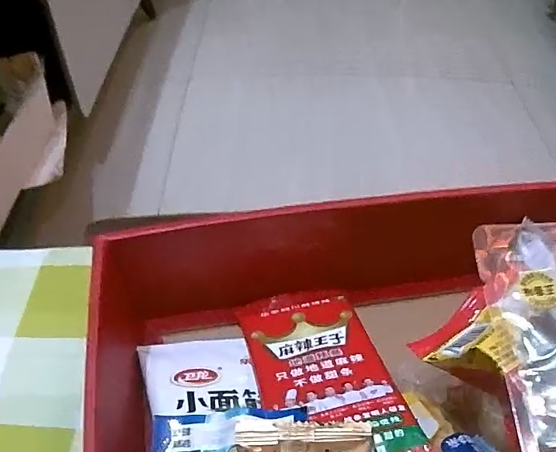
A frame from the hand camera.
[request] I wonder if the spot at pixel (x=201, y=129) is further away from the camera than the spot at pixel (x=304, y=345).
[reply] yep
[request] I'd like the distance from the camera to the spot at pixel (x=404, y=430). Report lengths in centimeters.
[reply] approximately 21.3 cm
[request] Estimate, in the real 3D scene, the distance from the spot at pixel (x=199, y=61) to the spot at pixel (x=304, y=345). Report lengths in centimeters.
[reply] approximately 90.0 cm
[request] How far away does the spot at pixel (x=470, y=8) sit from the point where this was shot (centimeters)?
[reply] approximately 125.8 cm
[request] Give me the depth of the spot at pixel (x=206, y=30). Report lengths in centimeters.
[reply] approximately 117.2 cm
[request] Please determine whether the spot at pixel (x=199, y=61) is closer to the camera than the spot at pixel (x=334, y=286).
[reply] nope
